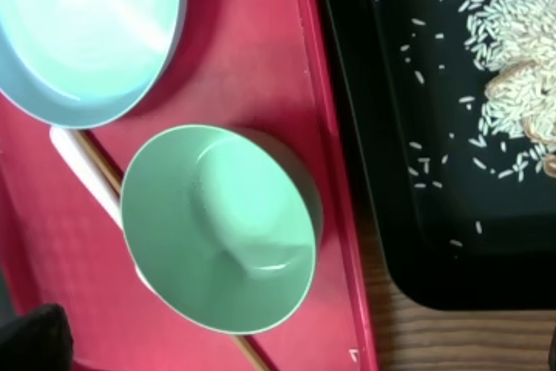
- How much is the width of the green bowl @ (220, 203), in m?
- The real width of the green bowl @ (220, 203) is roughly 0.112 metres.
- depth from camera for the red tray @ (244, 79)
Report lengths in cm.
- Measured from the camera, the red tray @ (244, 79) is 28.8 centimetres away.
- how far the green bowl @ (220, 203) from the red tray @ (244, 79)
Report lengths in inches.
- As the crow flies, the green bowl @ (220, 203) to the red tray @ (244, 79) is 3.1 inches.
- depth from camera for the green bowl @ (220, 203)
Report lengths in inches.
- The depth of the green bowl @ (220, 203) is 12.3 inches.
